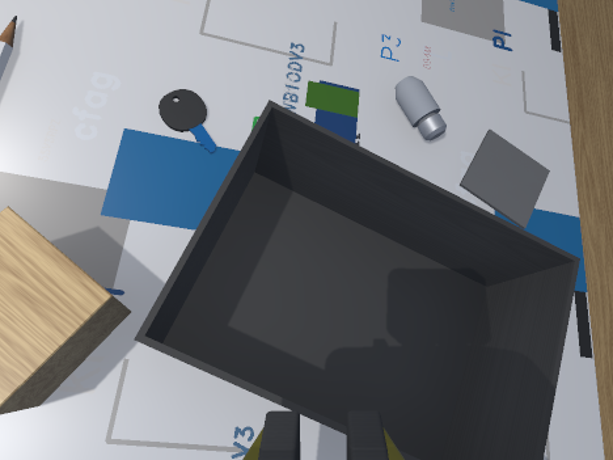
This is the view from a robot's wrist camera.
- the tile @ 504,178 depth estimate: 12.5 inches
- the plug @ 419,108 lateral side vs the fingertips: Right
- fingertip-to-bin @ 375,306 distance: 7.3 inches
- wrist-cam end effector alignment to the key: Left 3.2 inches, up 2.2 inches
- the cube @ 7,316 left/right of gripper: Left
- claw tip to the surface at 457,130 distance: 11.0 inches
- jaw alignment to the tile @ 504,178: Right 5.0 inches, up 0.6 inches
